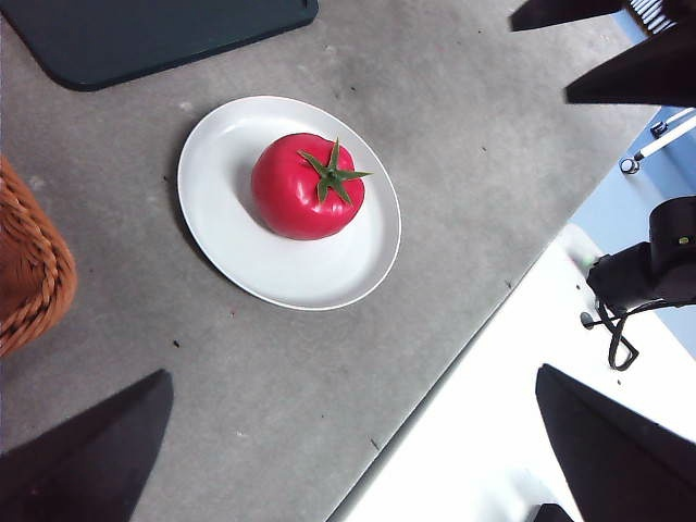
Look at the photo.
Q: Quick one: depth of the plate at (216, 216)? Reply in plain English.
A: Roughly 14.4 inches.
Q: Is it more than 17 inches from the camera to the point at (492, 178)?
A: yes
Q: Which is closer to the camera if you compare the point at (439, 156) and the point at (362, 343)? Reply in plain English.
A: Should be the point at (362, 343).
Q: Please tell me whether the point at (628, 256) or the point at (21, 430) is farther from the camera. Reply in plain English.
A: The farther one is the point at (628, 256).
